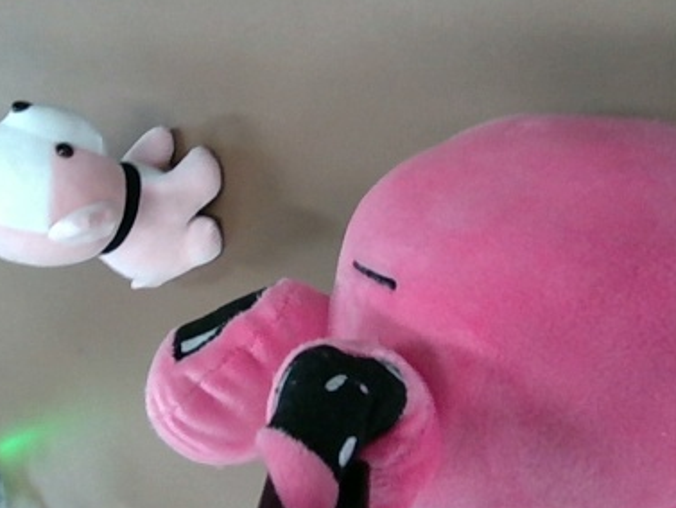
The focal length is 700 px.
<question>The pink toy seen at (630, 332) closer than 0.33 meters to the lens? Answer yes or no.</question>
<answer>yes</answer>
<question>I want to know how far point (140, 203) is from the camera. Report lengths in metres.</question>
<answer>0.513 meters</answer>
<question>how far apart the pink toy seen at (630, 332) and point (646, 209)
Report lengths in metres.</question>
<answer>0.034 meters</answer>
